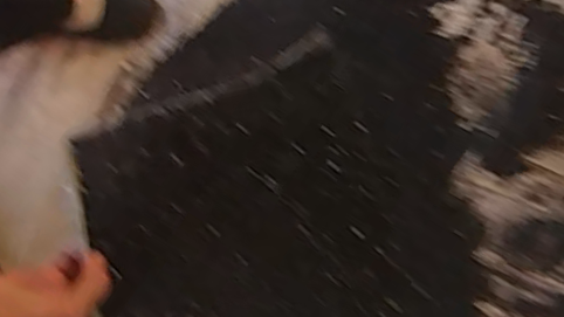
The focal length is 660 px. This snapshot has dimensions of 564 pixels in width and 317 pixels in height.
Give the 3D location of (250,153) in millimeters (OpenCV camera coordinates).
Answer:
(-23, -3, 504)

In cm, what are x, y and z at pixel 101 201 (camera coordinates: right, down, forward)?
(-14.1, 3.4, 52.5)

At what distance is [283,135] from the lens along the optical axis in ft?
1.686

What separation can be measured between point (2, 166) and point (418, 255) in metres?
0.576

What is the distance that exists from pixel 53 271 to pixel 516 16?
73.6cm

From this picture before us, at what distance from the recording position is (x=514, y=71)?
0.927m

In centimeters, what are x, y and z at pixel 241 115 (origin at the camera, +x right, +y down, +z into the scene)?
(-3.1, -3.4, 51.6)

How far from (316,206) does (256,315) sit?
9.1 cm

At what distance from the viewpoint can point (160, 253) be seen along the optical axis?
0.498 m

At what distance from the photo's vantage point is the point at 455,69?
933 mm

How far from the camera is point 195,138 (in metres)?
0.514

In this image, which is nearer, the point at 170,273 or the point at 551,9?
the point at 170,273

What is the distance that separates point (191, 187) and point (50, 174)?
474 millimetres

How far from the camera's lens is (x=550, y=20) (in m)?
0.946

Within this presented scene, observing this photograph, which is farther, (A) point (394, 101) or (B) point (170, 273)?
(A) point (394, 101)

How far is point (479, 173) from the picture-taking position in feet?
2.947

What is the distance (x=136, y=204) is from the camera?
0.512 meters

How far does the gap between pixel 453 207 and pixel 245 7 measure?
1.357 ft

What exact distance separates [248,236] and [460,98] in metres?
0.541

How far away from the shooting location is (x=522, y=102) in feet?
2.996
